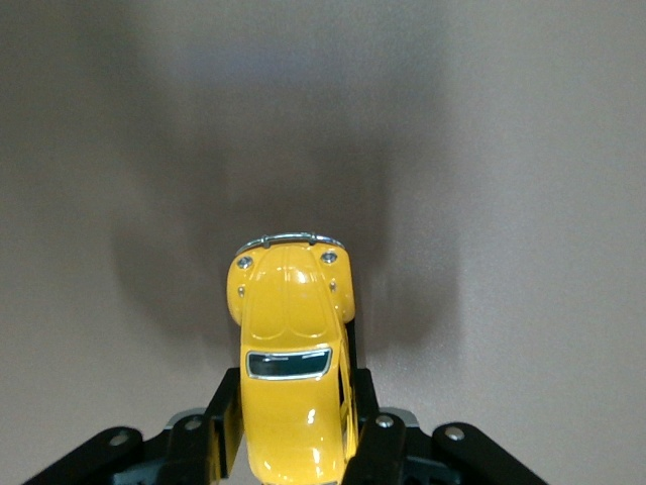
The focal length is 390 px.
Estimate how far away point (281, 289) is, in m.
0.128
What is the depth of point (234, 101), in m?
0.145
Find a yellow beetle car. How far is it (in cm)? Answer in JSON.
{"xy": [290, 297], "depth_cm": 12.7}
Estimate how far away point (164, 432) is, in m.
0.120
